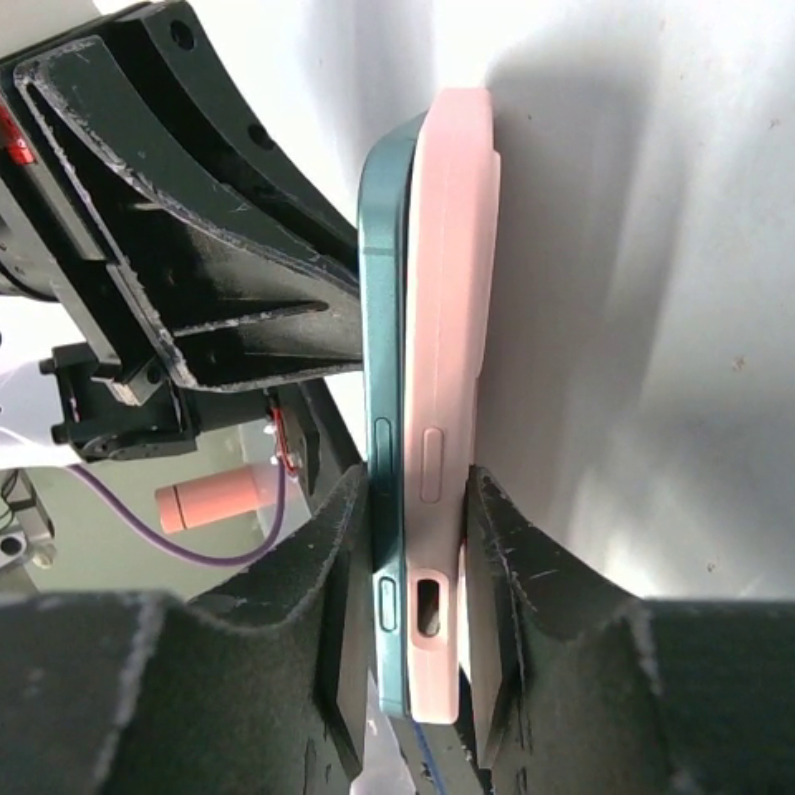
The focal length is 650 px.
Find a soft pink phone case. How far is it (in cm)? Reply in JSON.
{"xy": [457, 161], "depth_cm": 10.8}
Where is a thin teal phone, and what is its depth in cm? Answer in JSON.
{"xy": [388, 166], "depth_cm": 12.1}
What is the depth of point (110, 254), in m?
0.176
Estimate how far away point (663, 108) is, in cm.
10.5
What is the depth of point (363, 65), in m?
0.222
